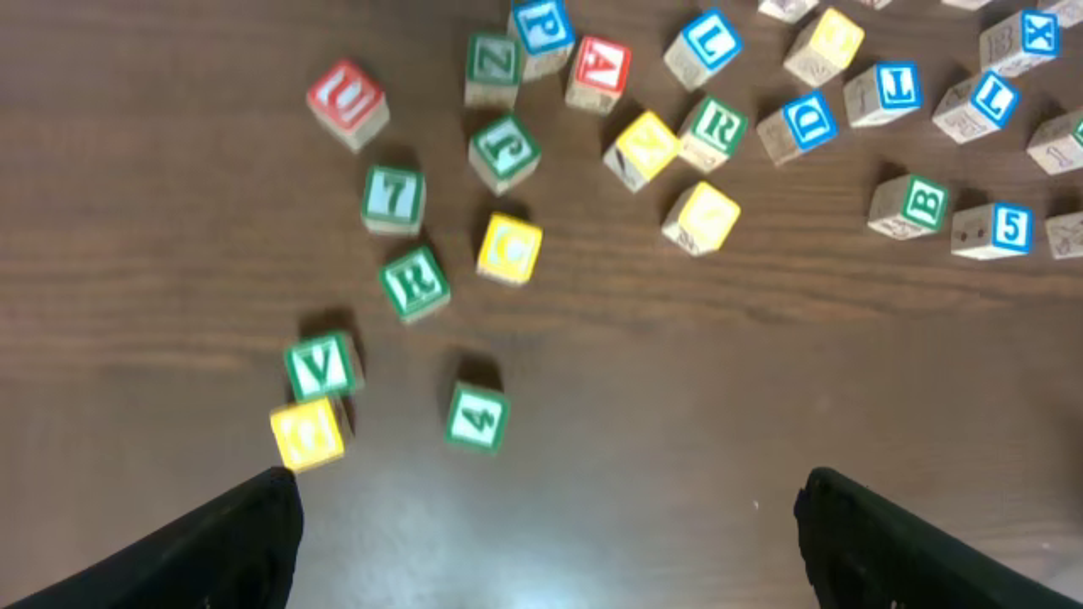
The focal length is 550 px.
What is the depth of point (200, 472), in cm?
29.9
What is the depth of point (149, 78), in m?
0.306
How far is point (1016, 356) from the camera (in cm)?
38.9
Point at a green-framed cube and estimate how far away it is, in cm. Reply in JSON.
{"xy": [415, 285], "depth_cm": 29.4}
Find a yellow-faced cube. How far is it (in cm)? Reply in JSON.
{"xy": [513, 237], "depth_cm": 30.4}
